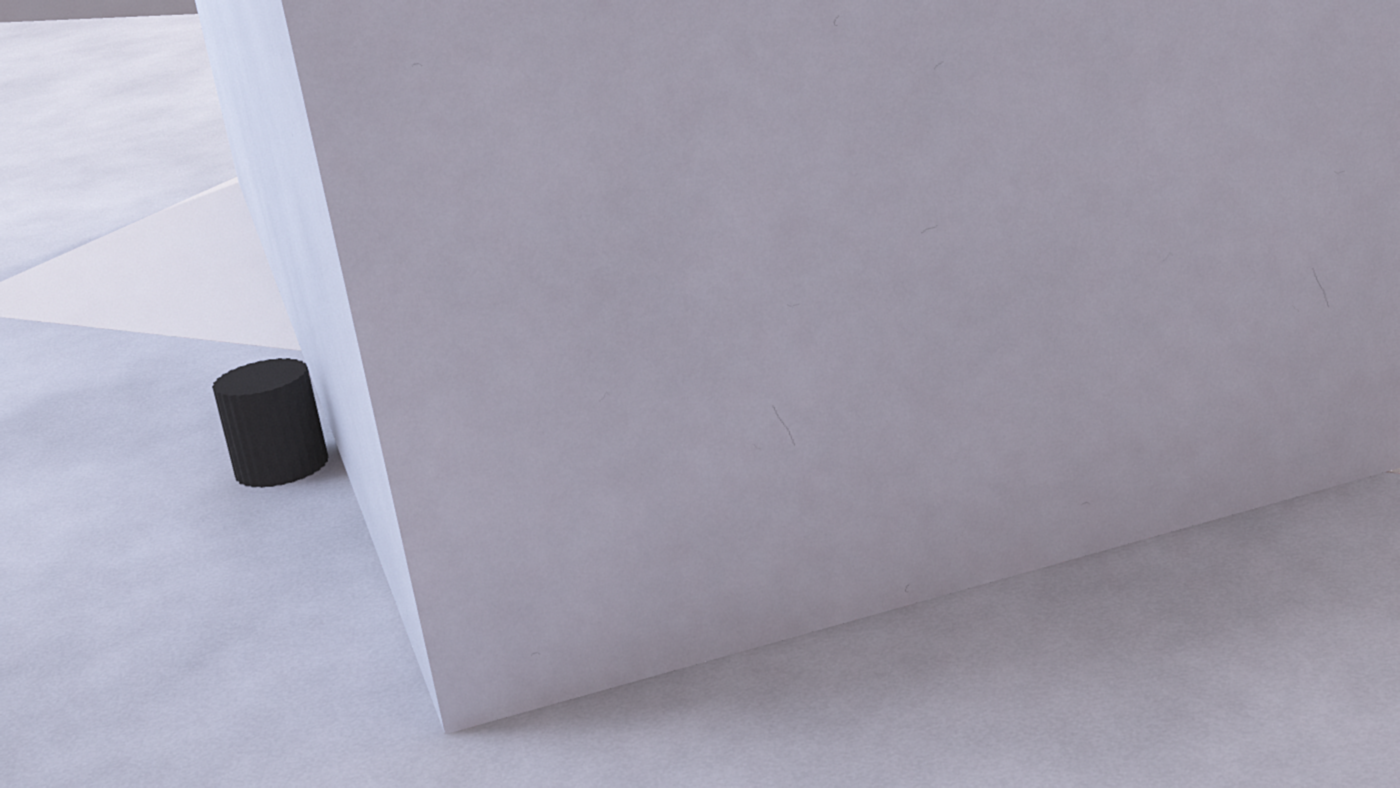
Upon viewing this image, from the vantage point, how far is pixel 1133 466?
0.380 meters

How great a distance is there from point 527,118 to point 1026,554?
0.400ft

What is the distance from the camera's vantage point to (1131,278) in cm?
36.7

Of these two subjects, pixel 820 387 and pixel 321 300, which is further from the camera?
pixel 321 300

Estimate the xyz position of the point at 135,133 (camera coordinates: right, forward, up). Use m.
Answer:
(-0.215, 0.811, 0.099)

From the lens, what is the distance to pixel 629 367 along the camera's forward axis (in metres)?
0.346

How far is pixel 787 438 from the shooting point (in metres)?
0.358

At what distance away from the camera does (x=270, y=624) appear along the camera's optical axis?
0.406 m

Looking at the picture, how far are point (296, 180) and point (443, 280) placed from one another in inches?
2.60

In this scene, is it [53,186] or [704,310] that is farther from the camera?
[53,186]

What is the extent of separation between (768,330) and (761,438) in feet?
0.062

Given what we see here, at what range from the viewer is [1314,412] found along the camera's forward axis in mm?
387

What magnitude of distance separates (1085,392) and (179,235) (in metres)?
0.379

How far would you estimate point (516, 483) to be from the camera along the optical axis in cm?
34.7

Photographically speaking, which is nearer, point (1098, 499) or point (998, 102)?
point (998, 102)

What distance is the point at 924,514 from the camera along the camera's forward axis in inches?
14.59

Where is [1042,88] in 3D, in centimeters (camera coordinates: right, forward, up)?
(5.6, 35.1, 5.0)
